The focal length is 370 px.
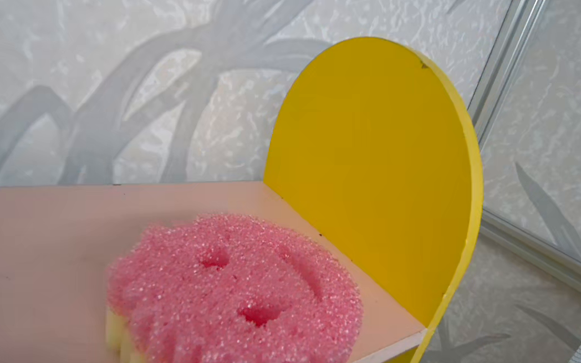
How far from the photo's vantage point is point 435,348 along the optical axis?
654 millimetres

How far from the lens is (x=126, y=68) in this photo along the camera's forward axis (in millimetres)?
304

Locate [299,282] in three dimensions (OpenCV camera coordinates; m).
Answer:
(0.004, 0.042, 0.161)

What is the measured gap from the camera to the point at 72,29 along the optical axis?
27.6 cm

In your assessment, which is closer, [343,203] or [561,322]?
[343,203]

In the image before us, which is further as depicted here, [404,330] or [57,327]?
[404,330]

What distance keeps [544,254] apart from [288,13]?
0.442 meters

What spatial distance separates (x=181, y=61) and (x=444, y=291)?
0.263m

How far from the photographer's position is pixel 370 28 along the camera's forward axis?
0.426 meters

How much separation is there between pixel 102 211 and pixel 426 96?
0.214 m

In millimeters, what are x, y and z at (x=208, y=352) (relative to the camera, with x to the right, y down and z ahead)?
(-27, 53, 117)

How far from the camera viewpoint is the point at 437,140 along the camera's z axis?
0.707ft

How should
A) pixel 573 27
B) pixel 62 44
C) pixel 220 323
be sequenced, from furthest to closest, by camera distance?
pixel 573 27, pixel 62 44, pixel 220 323

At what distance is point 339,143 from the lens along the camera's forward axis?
280 mm

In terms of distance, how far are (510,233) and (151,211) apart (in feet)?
1.630

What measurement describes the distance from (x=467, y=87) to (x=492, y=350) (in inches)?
15.37

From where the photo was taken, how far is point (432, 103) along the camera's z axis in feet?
0.715

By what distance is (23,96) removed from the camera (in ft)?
0.897

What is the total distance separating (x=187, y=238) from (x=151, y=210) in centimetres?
11.4

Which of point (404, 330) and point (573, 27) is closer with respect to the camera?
point (404, 330)

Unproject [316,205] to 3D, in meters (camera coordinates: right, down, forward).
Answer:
(0.021, 0.020, 0.303)

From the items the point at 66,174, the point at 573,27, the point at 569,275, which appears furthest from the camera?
the point at 573,27

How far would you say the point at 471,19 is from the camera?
0.513 metres
